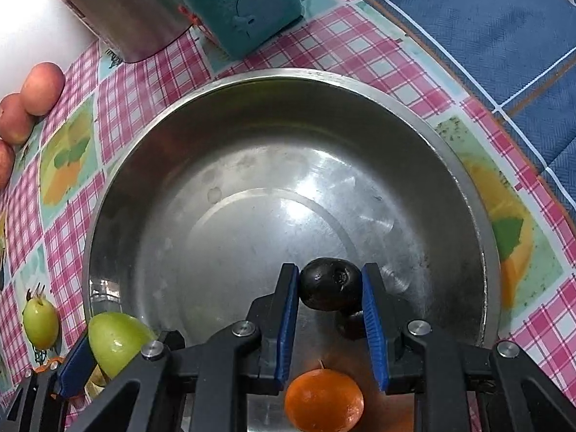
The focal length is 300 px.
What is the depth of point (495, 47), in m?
0.173
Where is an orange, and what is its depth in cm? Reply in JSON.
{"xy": [324, 402], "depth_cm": 10.8}
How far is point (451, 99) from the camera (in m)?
0.167
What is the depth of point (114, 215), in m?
0.161
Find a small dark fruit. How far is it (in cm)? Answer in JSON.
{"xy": [330, 284], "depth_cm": 11.1}
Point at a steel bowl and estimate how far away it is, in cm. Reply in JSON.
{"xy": [444, 172], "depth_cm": 12.5}
